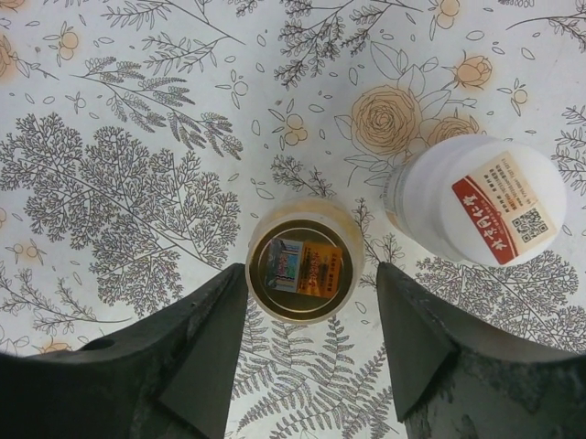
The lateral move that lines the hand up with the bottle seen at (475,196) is 51 mm right.
